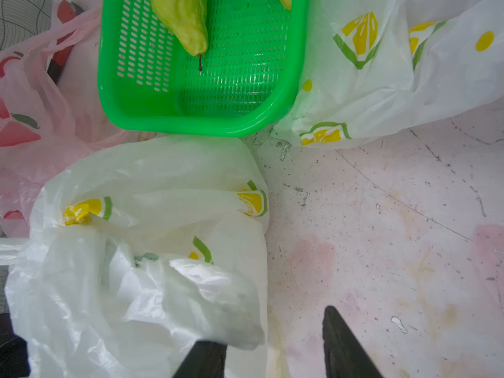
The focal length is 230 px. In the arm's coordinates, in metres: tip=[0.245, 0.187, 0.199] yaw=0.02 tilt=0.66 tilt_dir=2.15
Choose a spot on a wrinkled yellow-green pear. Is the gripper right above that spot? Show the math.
Wrinkled yellow-green pear: at (179, 2)
Spot straight below the gripper: (334, 251)
Error right in the picture ≈ -0.176 m
Error up in the picture ≈ 0.283 m
Picture right, in the arm's axes = (cos(yaw), sin(yaw)) = (cos(0.02), sin(0.02)) = (1.000, 0.020)
Picture up, in the arm's axes = (-sin(yaw), cos(yaw)) = (-0.020, 1.000)
Move = error right · picture right + error up · picture up = -0.176 · (1.000, 0.020) + 0.283 · (-0.020, 1.000) = (-0.182, 0.279) m
New position = tip + move = (0.245, 0.187) + (-0.182, 0.279) = (0.063, 0.466) m
Distance to move = √((-0.182)² + 0.279²) = 0.333 m
Lined up (within 0.02 m)? 0.333 ≥ 0.02, so no
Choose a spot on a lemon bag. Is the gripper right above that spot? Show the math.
Lemon bag: at (414, 54)
Spot straight below the gripper: (334, 251)
Error right in the picture ≈ 0.075 m
Error up in the picture ≈ 0.165 m
Picture right, in the arm's axes = (cos(yaw), sin(yaw)) = (cos(0.02), sin(0.02)) = (1.000, 0.020)
Picture up, in the arm's axes = (-sin(yaw), cos(yaw)) = (-0.020, 1.000)
Move = error right · picture right + error up · picture up = 0.075 · (1.000, 0.020) + 0.165 · (-0.020, 1.000) = (0.072, 0.167) m
New position = tip + move = (0.245, 0.187) + (0.072, 0.167) = (0.317, 0.354) m
Distance to move = √(0.072² + 0.167²) = 0.182 m
Lined up (within 0.02 m)? 0.182 ≥ 0.02, so no
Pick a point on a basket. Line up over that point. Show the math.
Basket: at (158, 95)
Spot straight below the gripper: (334, 251)
Error right in the picture ≈ -0.242 m
Error up in the picture ≈ 0.197 m
Picture right, in the arm's axes = (cos(yaw), sin(yaw)) = (cos(0.02), sin(0.02)) = (1.000, 0.020)
Picture up, in the arm's axes = (-sin(yaw), cos(yaw)) = (-0.020, 1.000)
Move = error right · picture right + error up · picture up = -0.242 · (1.000, 0.020) + 0.197 · (-0.020, 1.000) = (-0.246, 0.192) m
New position = tip + move = (0.245, 0.187) + (-0.246, 0.192) = (-0.001, 0.379) m
Distance to move = √((-0.246)² + 0.192²) = 0.312 m
Lined up already (within 0.02 m)? 0.312 ≥ 0.02, so no
